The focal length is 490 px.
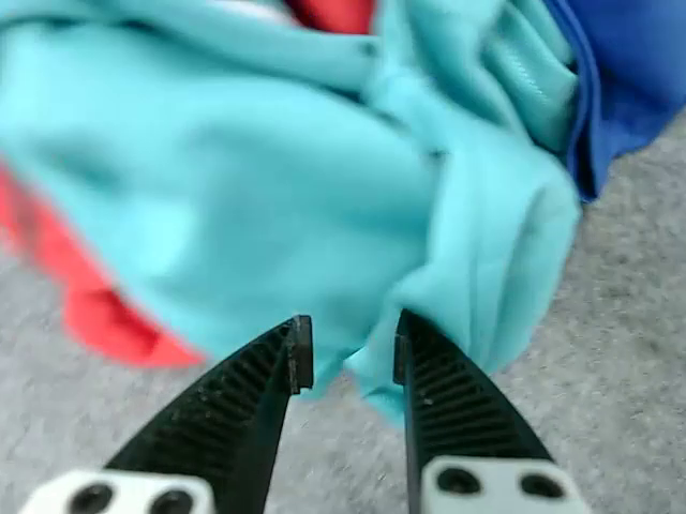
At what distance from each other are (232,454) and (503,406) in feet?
0.169

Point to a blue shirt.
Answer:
(632, 75)

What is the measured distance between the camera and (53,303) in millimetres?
201

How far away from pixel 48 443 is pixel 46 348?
0.141 ft

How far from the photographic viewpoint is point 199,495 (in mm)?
72

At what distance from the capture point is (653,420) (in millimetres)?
203

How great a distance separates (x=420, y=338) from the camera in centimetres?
11.6

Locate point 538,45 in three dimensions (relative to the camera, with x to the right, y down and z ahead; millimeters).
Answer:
(64, -63, 150)

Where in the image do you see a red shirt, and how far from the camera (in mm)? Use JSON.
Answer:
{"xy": [97, 312], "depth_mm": 169}

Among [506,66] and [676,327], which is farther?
[676,327]

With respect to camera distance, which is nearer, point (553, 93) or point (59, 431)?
point (553, 93)

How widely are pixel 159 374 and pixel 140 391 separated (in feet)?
0.036

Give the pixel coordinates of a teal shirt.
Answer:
[214,193]

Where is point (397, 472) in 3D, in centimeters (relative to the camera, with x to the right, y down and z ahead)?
(2.9, 9.6, 21.3)

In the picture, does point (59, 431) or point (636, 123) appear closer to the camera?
point (636, 123)

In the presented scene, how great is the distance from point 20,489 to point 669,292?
0.286 metres

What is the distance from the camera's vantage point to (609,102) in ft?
0.537

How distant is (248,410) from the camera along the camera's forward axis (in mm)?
95

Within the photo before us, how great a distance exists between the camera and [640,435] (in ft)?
0.671

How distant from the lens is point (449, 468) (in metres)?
0.077
